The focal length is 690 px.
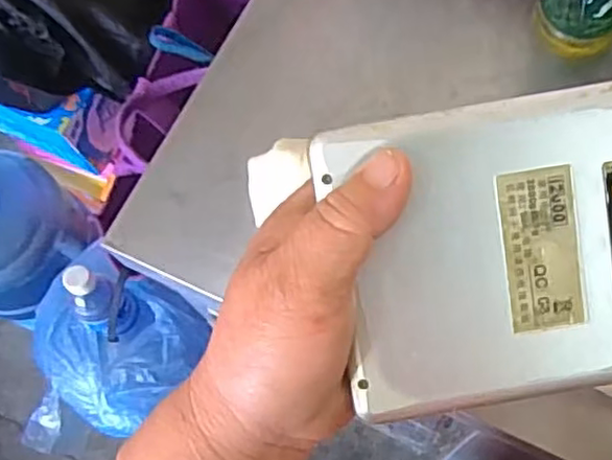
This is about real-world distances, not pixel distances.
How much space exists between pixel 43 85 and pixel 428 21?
1.617ft

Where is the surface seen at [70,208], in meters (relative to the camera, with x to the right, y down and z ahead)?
(-0.377, -0.029, 1.181)

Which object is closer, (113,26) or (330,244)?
(330,244)

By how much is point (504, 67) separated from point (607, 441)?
310 millimetres

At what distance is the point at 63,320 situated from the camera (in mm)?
949

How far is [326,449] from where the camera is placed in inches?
47.52

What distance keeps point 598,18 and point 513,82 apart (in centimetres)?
8.2

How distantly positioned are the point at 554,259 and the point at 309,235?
86 mm

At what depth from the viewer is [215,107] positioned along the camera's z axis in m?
0.581

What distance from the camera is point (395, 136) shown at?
0.235 metres

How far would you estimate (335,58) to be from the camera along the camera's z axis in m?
0.581

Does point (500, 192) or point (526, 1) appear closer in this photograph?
point (500, 192)

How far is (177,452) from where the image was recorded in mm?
237

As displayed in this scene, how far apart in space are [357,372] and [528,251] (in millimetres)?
73

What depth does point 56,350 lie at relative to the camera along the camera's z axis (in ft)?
3.123

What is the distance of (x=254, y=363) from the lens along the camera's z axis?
222mm

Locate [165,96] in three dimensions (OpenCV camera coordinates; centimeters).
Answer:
(-14.9, -14.2, 79.6)

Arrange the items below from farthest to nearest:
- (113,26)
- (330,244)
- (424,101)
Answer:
1. (113,26)
2. (424,101)
3. (330,244)

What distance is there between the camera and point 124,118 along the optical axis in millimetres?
786

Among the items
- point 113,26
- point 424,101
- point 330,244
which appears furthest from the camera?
point 113,26

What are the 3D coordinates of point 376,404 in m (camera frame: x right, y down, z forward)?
(0.026, 0.063, 0.242)

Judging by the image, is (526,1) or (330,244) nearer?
(330,244)

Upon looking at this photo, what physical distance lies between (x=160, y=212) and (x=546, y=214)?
15.26 inches
